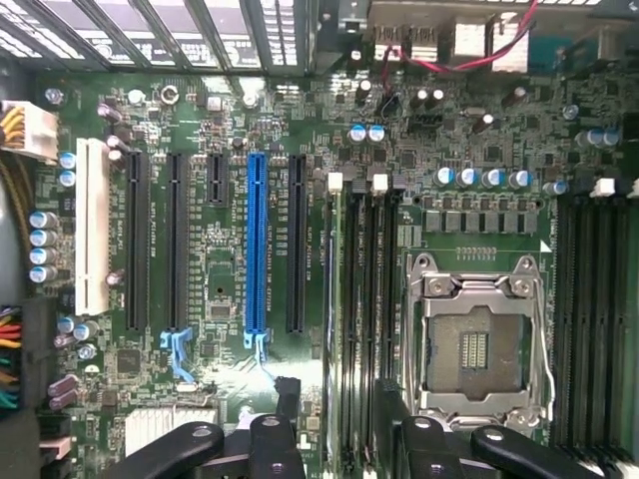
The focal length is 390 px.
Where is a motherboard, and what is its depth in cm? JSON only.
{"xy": [337, 232], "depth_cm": 17.6}
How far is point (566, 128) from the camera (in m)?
0.21
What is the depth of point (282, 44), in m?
0.17
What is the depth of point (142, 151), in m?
0.20
